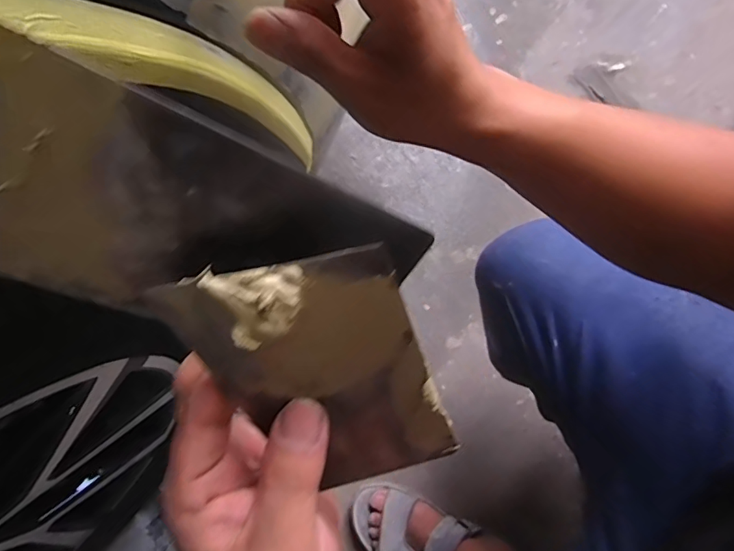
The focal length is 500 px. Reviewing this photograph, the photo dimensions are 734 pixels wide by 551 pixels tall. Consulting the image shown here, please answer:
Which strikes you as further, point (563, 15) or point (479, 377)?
point (563, 15)

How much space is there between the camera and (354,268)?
0.16 meters

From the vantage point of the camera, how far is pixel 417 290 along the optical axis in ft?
2.58

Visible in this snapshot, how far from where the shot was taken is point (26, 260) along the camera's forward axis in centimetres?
15.1

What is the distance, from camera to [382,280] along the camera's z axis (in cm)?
16.1

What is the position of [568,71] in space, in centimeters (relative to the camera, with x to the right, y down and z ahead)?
(34.5, -35.0, 85.6)

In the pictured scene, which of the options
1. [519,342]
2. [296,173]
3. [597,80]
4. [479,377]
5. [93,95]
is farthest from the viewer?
[597,80]

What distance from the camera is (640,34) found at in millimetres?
871

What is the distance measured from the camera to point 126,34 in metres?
0.19

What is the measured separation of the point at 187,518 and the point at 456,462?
23.35 inches

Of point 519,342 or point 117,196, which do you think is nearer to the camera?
point 117,196

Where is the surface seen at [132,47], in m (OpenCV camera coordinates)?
(-0.089, -0.087, 0.190)

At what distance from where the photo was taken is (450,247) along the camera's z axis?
790 millimetres

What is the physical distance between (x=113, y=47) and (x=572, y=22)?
0.91 m

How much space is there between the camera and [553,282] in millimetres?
472

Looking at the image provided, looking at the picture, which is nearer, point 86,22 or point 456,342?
point 86,22

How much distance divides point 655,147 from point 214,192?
0.795 feet

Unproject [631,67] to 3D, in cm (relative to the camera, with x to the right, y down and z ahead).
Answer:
(44.6, -35.0, 84.4)

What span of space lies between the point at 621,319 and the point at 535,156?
0.23m

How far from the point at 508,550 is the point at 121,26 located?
2.327ft

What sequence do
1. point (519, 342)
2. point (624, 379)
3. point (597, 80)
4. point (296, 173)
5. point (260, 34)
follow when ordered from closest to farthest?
point (296, 173) → point (260, 34) → point (624, 379) → point (519, 342) → point (597, 80)

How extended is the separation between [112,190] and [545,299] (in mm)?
411

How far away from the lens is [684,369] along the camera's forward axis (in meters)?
0.41
